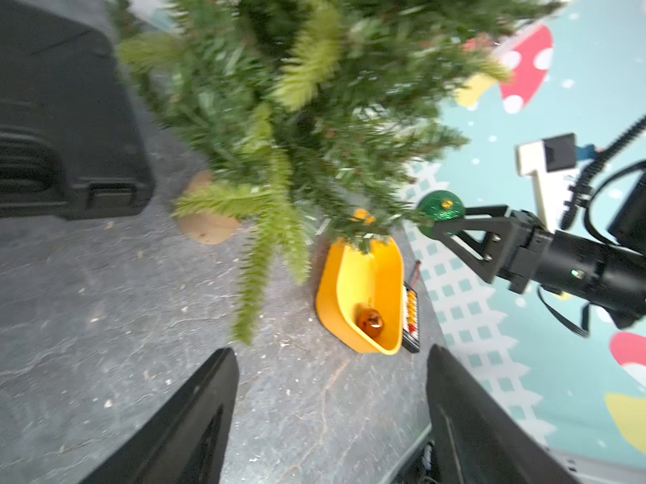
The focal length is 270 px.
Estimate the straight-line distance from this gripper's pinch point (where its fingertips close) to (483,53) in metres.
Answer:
0.16

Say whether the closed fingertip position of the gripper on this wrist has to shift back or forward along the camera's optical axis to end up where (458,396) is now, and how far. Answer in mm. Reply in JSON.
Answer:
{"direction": "back", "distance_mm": 20}

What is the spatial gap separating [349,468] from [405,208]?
35.1 centimetres

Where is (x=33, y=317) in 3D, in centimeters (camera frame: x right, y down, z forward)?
(-23.0, 5.6, 22.0)

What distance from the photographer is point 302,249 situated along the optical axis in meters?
0.21

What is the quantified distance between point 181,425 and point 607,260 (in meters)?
0.36

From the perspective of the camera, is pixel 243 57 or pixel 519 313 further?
pixel 519 313

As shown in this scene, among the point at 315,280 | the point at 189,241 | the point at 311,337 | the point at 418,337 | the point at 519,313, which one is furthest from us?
the point at 519,313

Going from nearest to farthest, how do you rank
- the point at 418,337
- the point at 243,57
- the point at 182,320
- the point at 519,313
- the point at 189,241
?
1. the point at 243,57
2. the point at 182,320
3. the point at 189,241
4. the point at 418,337
5. the point at 519,313

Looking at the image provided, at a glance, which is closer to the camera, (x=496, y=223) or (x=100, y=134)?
(x=100, y=134)

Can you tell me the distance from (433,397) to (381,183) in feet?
0.52

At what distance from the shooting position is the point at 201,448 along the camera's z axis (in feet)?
0.27

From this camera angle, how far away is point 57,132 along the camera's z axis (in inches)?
8.47

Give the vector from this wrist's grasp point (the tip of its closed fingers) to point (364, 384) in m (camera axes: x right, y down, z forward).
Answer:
(0.069, 0.173, 0.359)

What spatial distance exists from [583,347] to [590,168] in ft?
1.78

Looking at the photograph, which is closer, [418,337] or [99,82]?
[99,82]

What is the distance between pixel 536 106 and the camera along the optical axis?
0.66 meters

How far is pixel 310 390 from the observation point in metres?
0.38

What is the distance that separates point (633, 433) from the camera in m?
0.54

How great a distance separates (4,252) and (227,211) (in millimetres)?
205

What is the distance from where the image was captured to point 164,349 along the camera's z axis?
274 mm

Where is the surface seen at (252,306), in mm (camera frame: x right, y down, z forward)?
(-40, 34, 157)

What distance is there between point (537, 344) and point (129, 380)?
0.80 meters

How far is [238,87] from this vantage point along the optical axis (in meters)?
0.16

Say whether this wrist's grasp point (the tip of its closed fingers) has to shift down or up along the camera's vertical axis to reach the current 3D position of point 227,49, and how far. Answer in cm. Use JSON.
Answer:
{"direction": "up", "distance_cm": 14.6}

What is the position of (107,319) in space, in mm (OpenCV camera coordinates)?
(-197, 66, 251)

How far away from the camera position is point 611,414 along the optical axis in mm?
559
